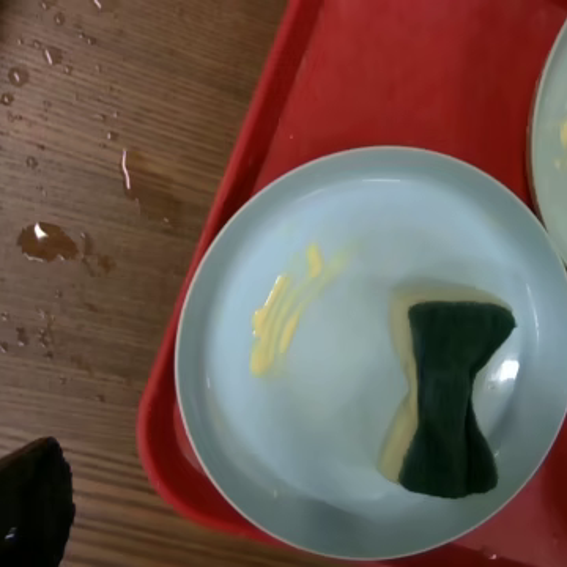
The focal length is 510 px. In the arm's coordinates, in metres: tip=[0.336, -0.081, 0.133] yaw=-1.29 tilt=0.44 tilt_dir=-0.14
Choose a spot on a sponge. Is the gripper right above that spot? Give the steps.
Sponge: at (448, 333)
Going straight down, the gripper lands at: (262, 341)
Offset right in the image ~ 0.077 m
Offset up in the image ~ 0.007 m
Image right, in the arm's axes = (cos(yaw), sin(yaw)) = (cos(-1.29), sin(-1.29)) = (0.277, -0.961)
Image up, in the arm's axes = (-sin(yaw), cos(yaw)) = (0.961, 0.277)
Move = offset right * image right + offset up * image up = 0.077 * (0.277, -0.961) + 0.007 * (0.961, 0.277) = (0.028, -0.072) m
Target = tip + move = (0.336, -0.081) + (0.028, -0.072) = (0.364, -0.153) m
Length of the move = sqrt(0.028**2 + (-0.072)**2) = 0.077 m
Lined up (within 0.02 m)? 0.077 >= 0.02, so no
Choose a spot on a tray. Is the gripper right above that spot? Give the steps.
Tray: at (396, 71)
Going straight down, the gripper lands at: (262, 341)
Offset right in the image ~ 0.060 m
Offset up in the image ~ 0.125 m
Image right, in the arm's axes = (cos(yaw), sin(yaw)) = (cos(-1.29), sin(-1.29)) = (0.277, -0.961)
Image up, in the arm's axes = (-sin(yaw), cos(yaw)) = (0.961, 0.277)
Move = offset right * image right + offset up * image up = 0.060 * (0.277, -0.961) + 0.125 * (0.961, 0.277) = (0.137, -0.023) m
Target = tip + move = (0.336, -0.081) + (0.137, -0.023) = (0.473, -0.104) m
Length of the move = sqrt(0.137**2 + (-0.023)**2) = 0.139 m
Lined up (within 0.02 m)? 0.139 >= 0.02, so no
